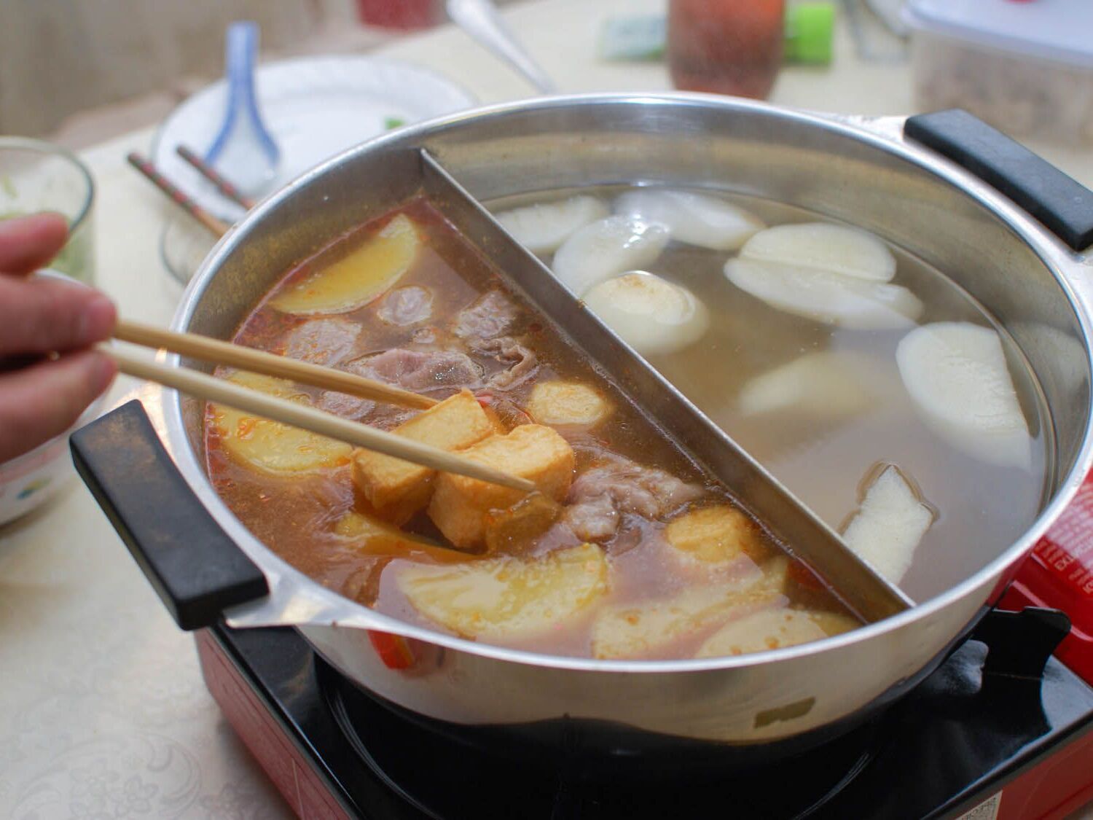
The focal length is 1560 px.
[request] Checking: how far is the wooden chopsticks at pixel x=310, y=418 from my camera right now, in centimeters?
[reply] Approx. 43.7 centimeters
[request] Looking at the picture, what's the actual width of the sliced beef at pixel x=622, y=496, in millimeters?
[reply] Approx. 25 millimeters
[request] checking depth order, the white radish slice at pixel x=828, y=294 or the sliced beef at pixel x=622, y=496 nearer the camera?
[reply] The sliced beef
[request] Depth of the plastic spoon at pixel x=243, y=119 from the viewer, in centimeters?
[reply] Approx. 82.6 centimeters
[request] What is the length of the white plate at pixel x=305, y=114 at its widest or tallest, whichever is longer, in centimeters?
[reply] Approx. 17.5 centimeters
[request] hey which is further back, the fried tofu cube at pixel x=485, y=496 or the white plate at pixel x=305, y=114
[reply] The white plate
